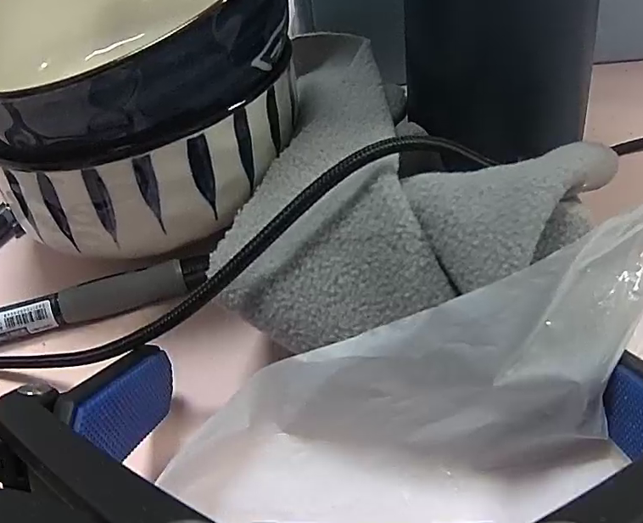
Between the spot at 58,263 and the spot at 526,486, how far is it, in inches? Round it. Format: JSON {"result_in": 6}
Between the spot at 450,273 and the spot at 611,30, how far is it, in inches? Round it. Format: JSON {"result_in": 7}
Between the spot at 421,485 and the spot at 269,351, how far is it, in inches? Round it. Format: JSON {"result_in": 2}
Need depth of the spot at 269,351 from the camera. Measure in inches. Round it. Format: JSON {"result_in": 7}
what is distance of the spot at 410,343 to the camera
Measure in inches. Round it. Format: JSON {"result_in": 5}
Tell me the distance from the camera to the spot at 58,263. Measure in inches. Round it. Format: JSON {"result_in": 8}
